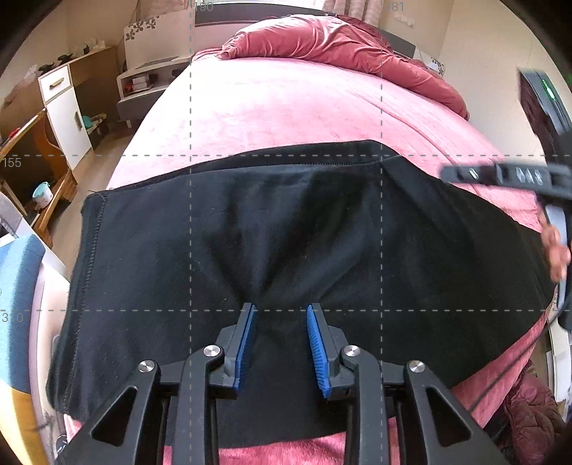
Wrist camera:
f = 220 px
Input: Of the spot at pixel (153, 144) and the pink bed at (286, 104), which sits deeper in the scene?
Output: The pink bed at (286, 104)
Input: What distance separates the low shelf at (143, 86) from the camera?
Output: 0.970 m
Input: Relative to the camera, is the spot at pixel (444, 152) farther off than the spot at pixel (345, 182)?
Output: Yes
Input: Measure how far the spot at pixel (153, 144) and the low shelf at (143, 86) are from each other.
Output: 1.424 m
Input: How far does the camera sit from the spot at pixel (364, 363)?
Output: 0.066 m
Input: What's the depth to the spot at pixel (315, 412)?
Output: 0.093 m
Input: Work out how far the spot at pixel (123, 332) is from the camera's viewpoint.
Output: 0.098 m
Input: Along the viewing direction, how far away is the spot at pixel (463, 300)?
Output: 0.130 m
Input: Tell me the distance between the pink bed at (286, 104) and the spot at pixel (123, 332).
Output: 0.382 m
